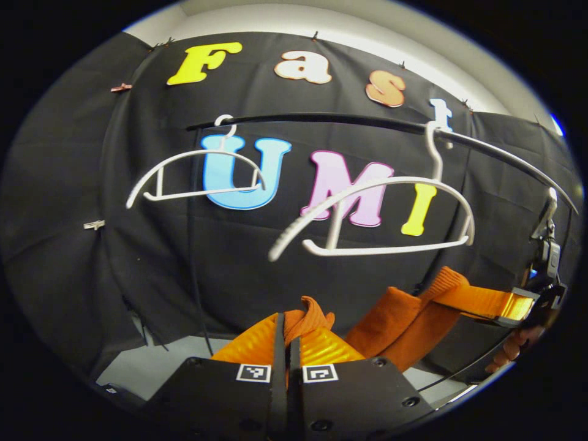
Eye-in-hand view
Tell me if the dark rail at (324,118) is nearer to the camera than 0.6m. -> yes
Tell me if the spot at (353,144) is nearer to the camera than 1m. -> yes
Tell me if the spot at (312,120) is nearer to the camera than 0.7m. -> yes
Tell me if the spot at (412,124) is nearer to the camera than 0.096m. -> no
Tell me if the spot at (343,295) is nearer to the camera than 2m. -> yes
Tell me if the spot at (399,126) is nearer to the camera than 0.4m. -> yes
